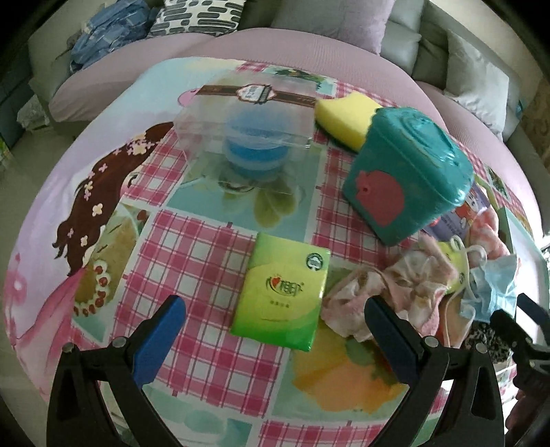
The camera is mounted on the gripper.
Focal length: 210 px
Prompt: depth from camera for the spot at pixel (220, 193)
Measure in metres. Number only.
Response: 0.167

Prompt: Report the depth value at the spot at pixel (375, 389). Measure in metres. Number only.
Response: 0.112

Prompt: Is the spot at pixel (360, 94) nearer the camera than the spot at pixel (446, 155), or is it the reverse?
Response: spot at pixel (446, 155)

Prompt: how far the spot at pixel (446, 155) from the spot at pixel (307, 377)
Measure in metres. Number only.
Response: 0.170

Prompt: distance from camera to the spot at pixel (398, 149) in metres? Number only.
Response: 0.101

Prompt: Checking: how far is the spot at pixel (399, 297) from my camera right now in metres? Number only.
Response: 0.117

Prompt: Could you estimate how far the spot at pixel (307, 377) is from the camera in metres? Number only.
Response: 0.115

